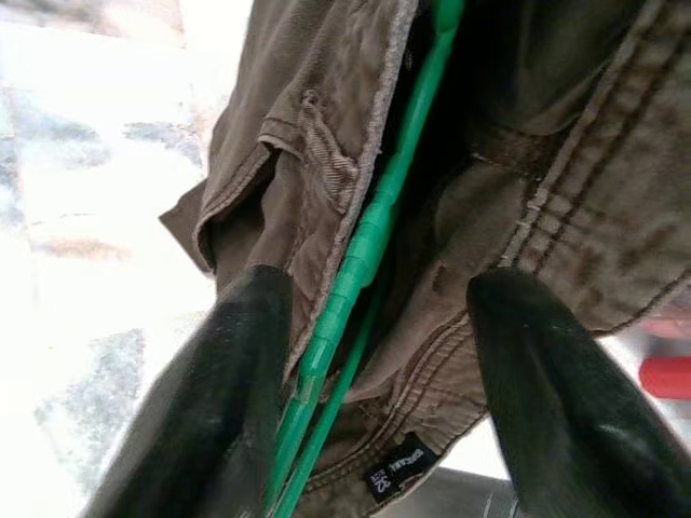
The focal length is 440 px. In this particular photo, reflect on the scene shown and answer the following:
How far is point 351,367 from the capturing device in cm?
12.7

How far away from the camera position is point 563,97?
7.7cm

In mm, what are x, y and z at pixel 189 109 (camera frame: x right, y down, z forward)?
(-292, -272, 790)

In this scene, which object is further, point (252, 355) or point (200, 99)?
point (200, 99)

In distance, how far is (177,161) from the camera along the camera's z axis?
75.9cm

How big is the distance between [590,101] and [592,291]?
0.041m

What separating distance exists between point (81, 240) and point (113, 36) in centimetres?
38.8

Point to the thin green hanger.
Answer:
(373,233)

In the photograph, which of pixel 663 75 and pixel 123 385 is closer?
pixel 663 75

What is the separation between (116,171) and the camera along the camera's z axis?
0.723 m

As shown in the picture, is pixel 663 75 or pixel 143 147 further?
pixel 143 147

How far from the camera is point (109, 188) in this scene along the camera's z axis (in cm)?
71.2

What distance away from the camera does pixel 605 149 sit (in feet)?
0.273

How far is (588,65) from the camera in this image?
74mm

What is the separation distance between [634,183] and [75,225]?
774 mm

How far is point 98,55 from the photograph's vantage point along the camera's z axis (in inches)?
30.00

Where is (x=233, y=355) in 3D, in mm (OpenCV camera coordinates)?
(-17, 14, 64)
